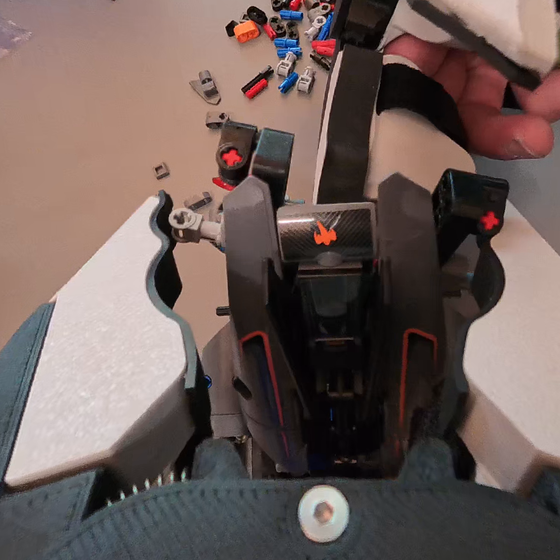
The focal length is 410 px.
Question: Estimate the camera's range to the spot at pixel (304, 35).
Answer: 245 mm

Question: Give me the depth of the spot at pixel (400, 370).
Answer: 105 mm

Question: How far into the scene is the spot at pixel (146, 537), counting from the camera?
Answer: 54 mm

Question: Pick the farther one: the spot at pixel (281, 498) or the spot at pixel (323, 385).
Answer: the spot at pixel (323, 385)

